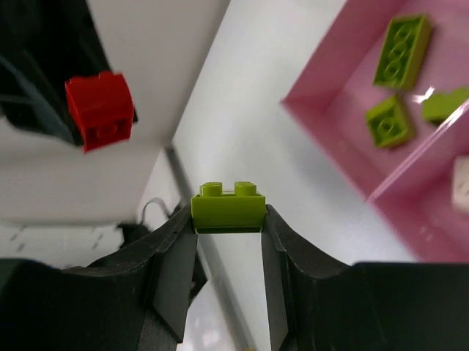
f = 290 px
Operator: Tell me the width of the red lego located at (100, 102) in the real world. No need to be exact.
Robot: Approx. 3 cm.
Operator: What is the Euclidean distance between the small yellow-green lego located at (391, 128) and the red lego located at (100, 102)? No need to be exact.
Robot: Approx. 24 cm.
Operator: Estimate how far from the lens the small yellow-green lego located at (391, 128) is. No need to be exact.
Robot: Approx. 26 cm.
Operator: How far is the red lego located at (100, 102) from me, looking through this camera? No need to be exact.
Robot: Approx. 16 cm.
